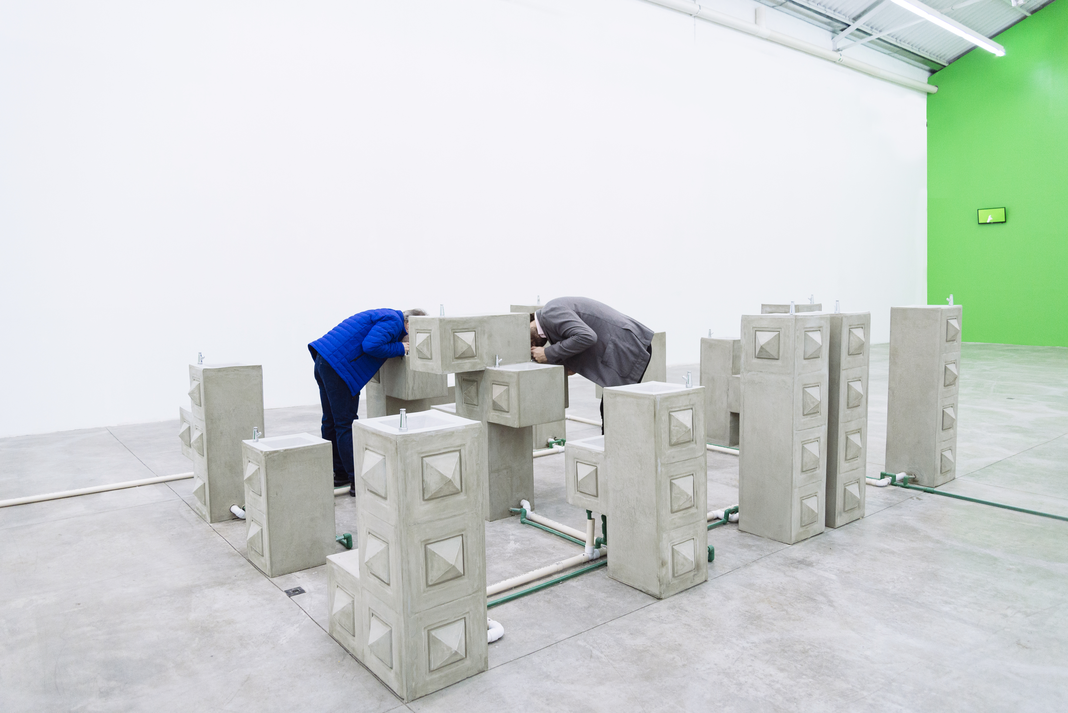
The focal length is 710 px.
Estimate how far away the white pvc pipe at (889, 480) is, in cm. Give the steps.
Opposite edges: (866, 483), (907, 476)
Actual span ≈ 29.6 cm
Apparent span = √((907 − 866)² + (483 − 476)²) = 42 px
Distance = focal length × actual span ÷ apparent span = 710 × 29.6 ÷ 42 = 500.4 cm
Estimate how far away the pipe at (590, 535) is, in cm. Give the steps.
Opposite edges: (589, 512), (589, 558)
Actual span ≈ 23.3 cm
Apparent span = 558 − 512 = 46 px
Distance = focal length × actual span ÷ apparent span = 710 × 23.3 ÷ 46 = 359.6 cm
